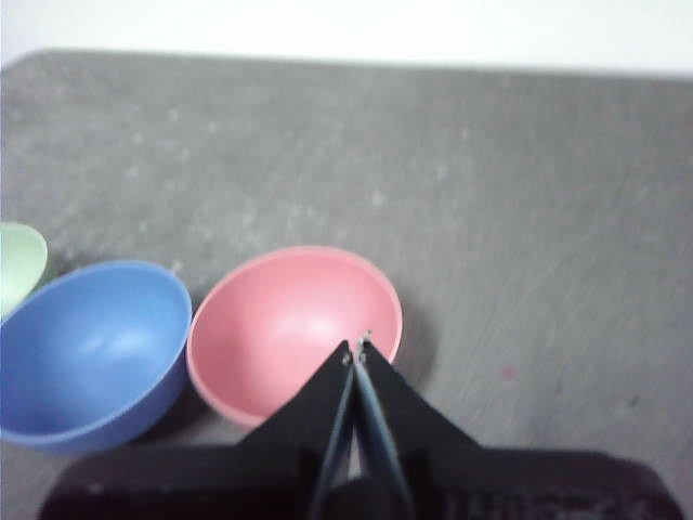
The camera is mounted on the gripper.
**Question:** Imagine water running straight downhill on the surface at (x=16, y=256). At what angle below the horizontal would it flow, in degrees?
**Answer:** 61

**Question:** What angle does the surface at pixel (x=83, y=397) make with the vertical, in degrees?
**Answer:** 62

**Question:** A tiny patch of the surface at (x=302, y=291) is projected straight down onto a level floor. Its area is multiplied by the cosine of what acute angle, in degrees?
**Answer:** 63

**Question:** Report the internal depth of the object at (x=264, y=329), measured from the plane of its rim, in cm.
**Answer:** 7

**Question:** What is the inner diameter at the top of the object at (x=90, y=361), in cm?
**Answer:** 14

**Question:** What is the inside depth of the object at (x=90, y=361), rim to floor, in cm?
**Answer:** 7

